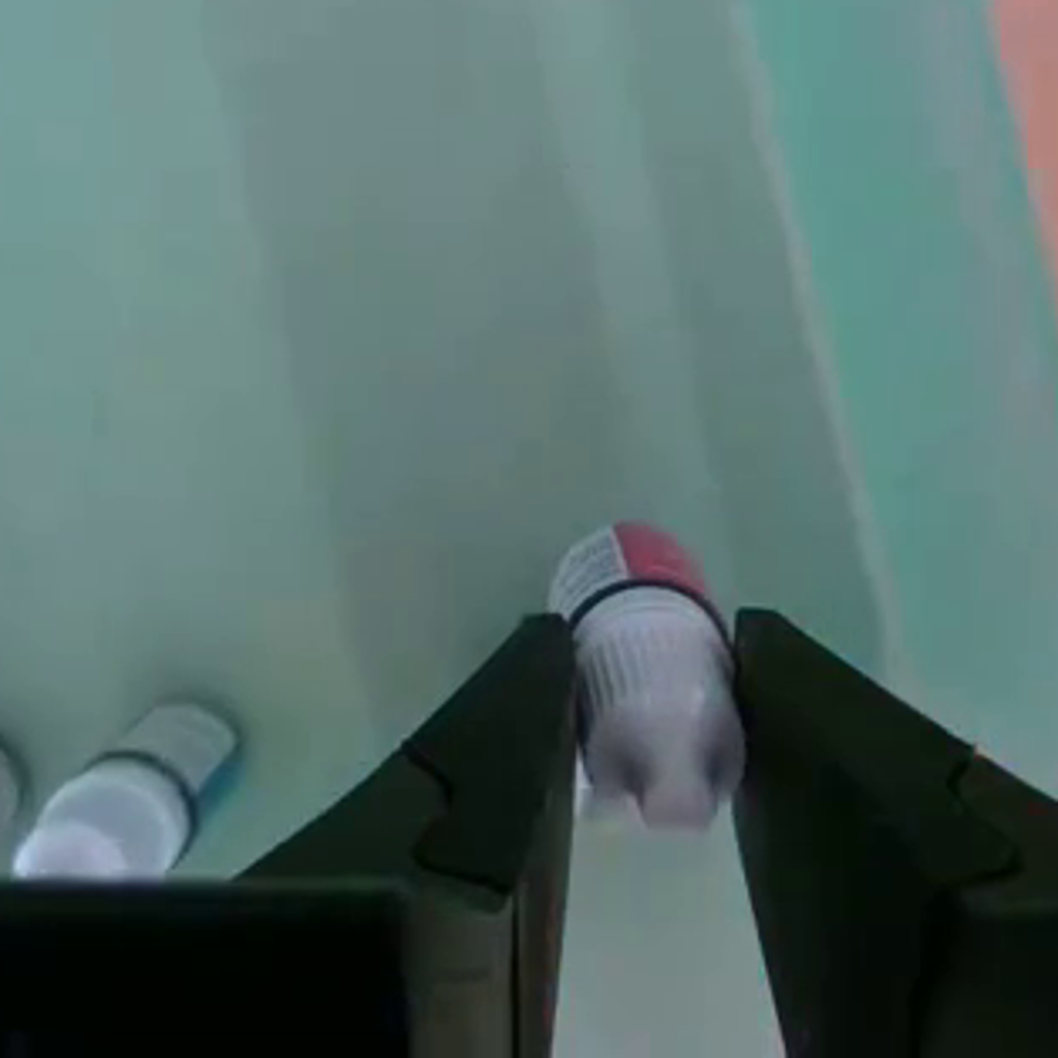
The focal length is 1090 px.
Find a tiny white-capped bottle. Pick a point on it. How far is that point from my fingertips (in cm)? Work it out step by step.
Where the fingertips would meet: pixel (653, 652), depth ≈ 11.0 cm
Tiny white-capped bottle: pixel (119, 820), depth ≈ 13.5 cm
Forward = object depth − fingertip depth = 13.5 − 11.0 = 2.5 cm
Right of the fingertips ≈ -6.4 cm
Down from the fingertips ≈ 2.6 cm
Total distance = √(forward² + right² + down²) = √(2.5² + (-6.4)² + 2.6²) = 7.3 cm
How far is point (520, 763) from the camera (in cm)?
7.2
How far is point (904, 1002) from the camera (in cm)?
6.2
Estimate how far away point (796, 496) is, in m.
0.17
